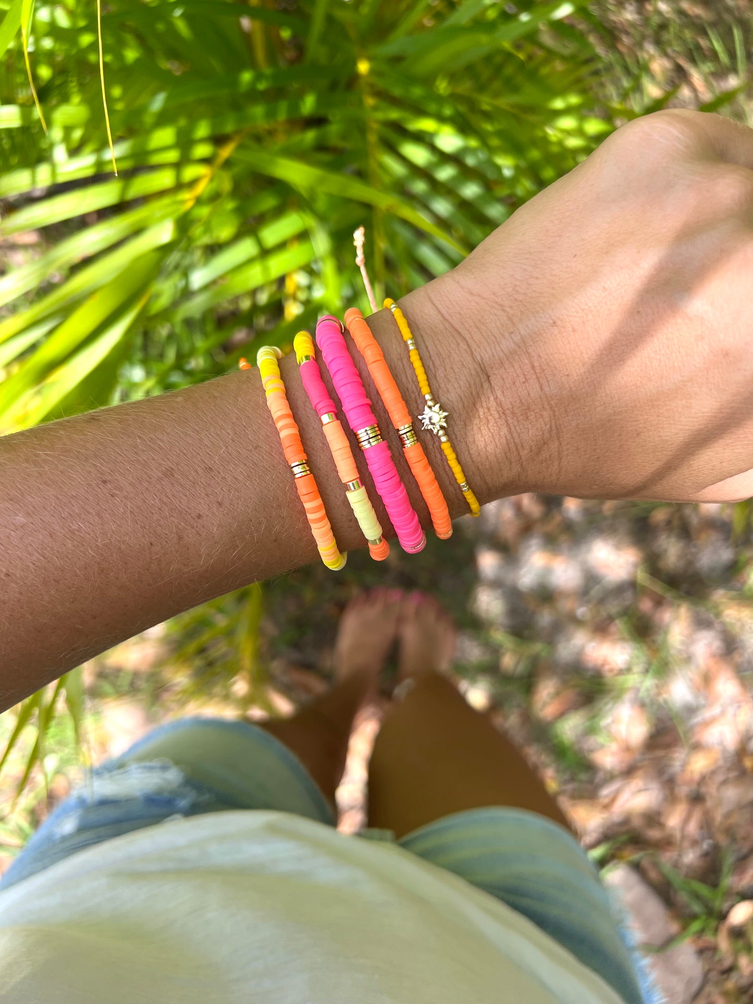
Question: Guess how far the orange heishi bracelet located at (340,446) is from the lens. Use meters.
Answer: ~0.202 m

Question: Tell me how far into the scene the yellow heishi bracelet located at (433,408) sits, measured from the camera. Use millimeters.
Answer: ~213 mm

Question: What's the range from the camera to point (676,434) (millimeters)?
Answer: ~218 mm

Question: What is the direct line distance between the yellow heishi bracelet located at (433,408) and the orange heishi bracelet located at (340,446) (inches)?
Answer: ~1.1 in

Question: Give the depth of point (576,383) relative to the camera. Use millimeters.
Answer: ~217 mm

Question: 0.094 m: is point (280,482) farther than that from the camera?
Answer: yes

